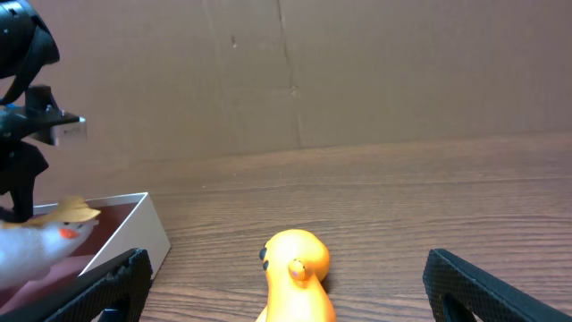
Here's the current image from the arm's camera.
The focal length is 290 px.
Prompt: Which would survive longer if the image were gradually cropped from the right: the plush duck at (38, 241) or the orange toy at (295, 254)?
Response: The plush duck.

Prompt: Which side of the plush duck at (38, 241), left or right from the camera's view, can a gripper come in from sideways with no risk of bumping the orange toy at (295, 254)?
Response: Left.

